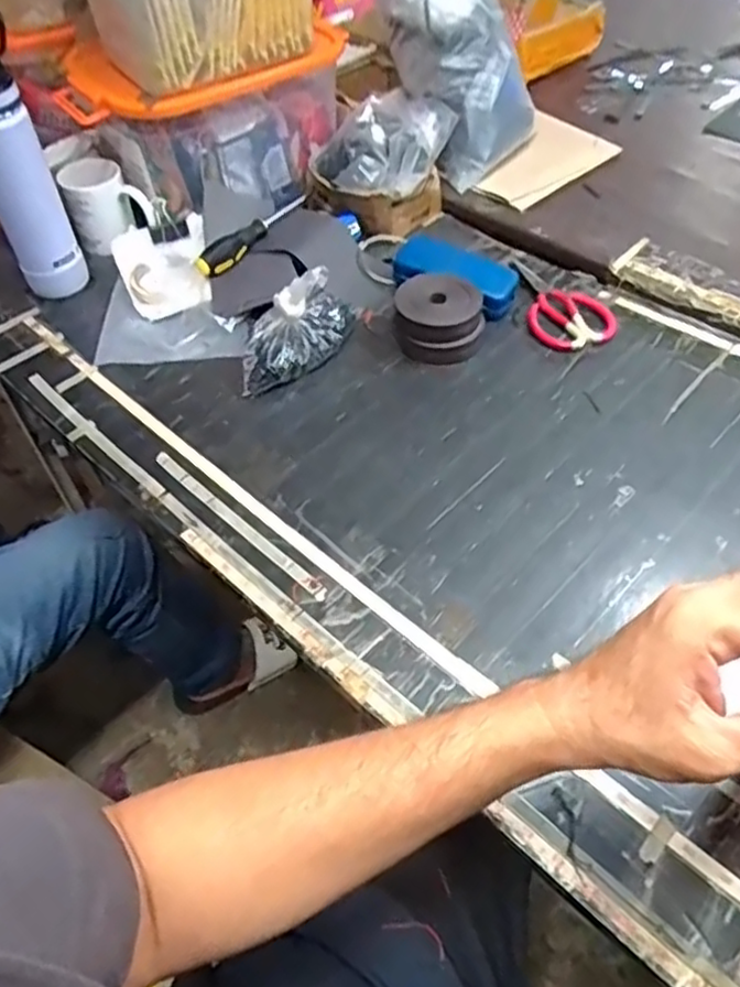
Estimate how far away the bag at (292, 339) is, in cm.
79.3
